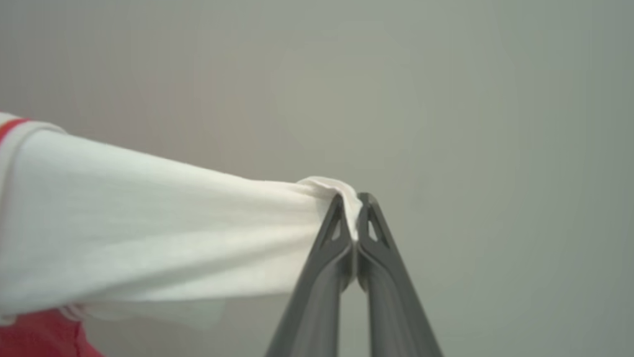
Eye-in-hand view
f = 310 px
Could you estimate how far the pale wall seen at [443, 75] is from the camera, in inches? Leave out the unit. 10.7
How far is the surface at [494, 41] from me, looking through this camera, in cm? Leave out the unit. 26.4
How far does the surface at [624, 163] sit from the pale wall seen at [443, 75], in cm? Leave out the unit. 20.8
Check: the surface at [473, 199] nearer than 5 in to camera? no
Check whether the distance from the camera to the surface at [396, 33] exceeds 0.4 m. no
